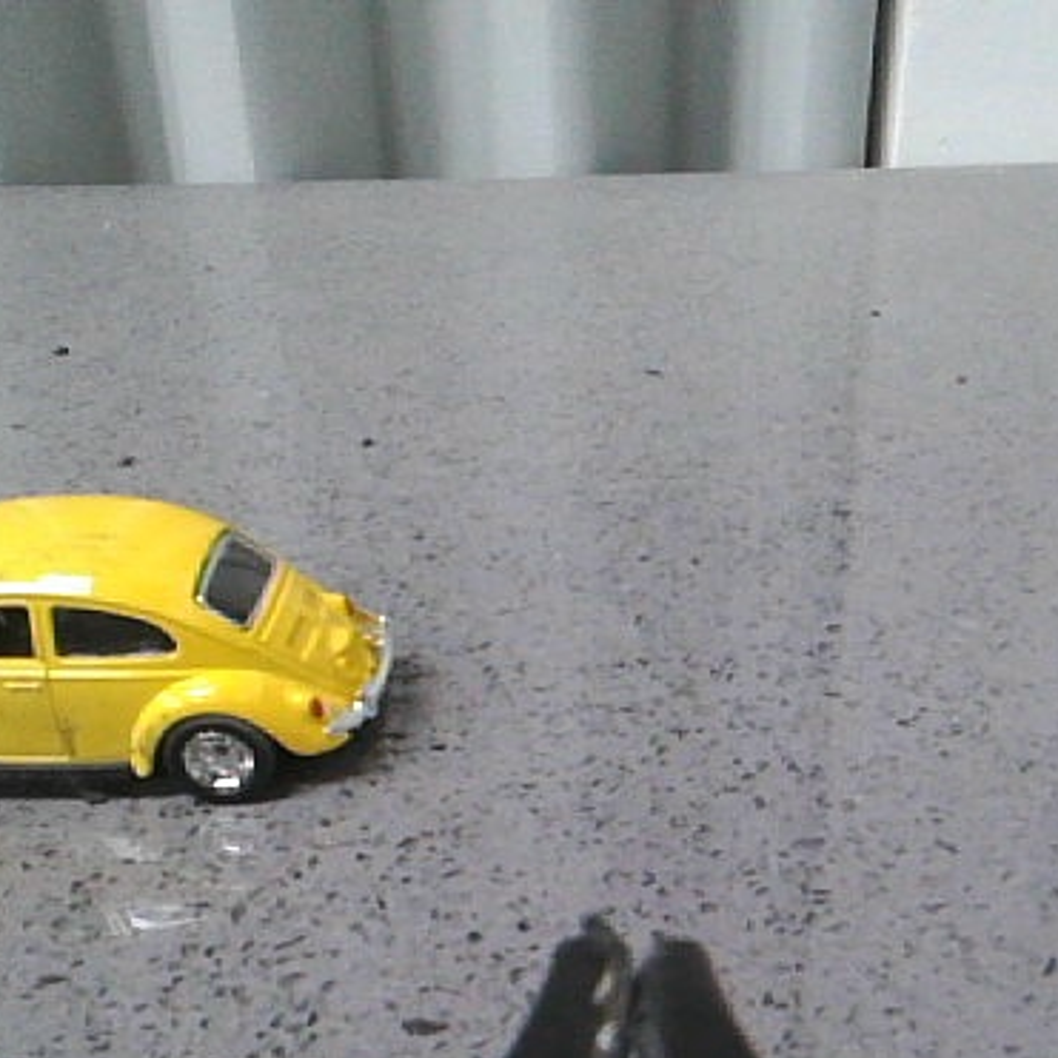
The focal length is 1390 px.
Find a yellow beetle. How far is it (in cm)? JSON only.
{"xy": [84, 628], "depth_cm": 22.7}
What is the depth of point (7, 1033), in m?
0.193
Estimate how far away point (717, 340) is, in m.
0.436
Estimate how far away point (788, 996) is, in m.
0.199
